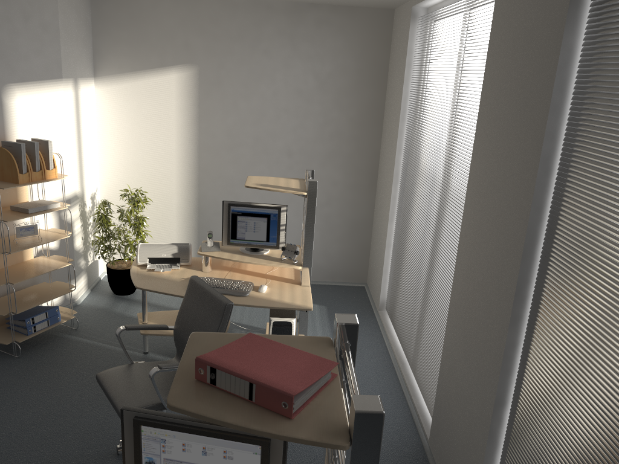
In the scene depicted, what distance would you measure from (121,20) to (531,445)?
5.10 metres

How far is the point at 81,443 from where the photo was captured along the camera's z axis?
3.38 m

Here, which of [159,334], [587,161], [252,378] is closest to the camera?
[252,378]

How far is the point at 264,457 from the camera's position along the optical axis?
1.57 metres

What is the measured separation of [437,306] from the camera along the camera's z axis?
12.1 ft

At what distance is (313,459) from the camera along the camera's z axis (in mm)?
3371

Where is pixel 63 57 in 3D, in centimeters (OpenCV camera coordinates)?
(-215, -152, 467)

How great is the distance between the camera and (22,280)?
419cm

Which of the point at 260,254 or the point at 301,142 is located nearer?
the point at 260,254

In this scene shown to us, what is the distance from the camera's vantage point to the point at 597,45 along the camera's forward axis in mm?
1966

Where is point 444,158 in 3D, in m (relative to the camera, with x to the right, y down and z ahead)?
(0.95, -0.52, 3.77)

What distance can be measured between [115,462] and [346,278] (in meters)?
3.47

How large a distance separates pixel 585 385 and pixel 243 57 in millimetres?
4540

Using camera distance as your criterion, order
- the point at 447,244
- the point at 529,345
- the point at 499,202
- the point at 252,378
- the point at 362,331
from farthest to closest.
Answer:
1. the point at 362,331
2. the point at 447,244
3. the point at 499,202
4. the point at 529,345
5. the point at 252,378

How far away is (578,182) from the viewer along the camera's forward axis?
2.03 meters

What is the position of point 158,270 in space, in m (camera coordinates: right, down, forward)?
(-1.20, 0.30, 4.25)

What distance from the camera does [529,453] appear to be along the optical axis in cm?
231

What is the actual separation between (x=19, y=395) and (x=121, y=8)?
3.68 metres

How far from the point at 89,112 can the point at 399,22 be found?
317 cm

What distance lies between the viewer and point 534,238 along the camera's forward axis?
7.56 feet

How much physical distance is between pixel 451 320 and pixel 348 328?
1.67 metres

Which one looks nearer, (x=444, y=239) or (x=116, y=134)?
(x=444, y=239)

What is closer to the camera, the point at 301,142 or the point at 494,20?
the point at 494,20
